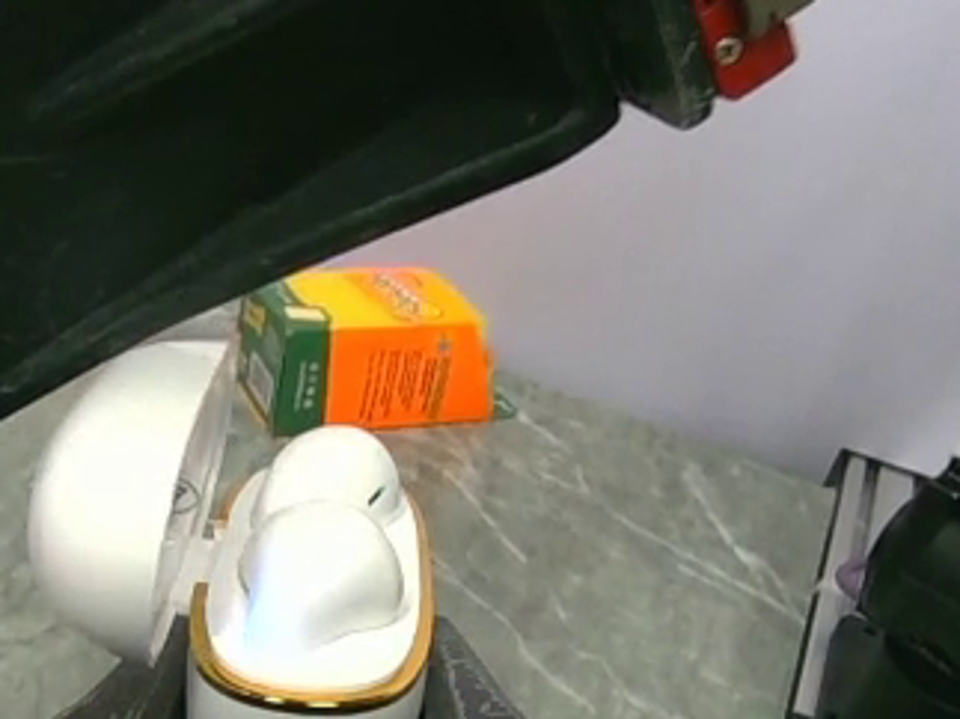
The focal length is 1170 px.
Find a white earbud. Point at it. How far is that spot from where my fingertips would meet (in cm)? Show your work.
Where the fingertips would meet: at (318, 639), depth ≈ 14.9 cm
White earbud: at (319, 565), depth ≈ 10.6 cm
Forward = object depth - fingertip depth = 10.6 - 14.9 = -4.3 cm
Right of the fingertips ≈ 0.2 cm
Down from the fingertips ≈ -1.2 cm
Straight-line distance = √(forward² + right² + down²) = √((-4.3)² + 0.2² + (-1.2)²) = 4.5 cm
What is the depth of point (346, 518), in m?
0.110
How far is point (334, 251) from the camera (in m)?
0.118
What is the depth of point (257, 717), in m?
0.099
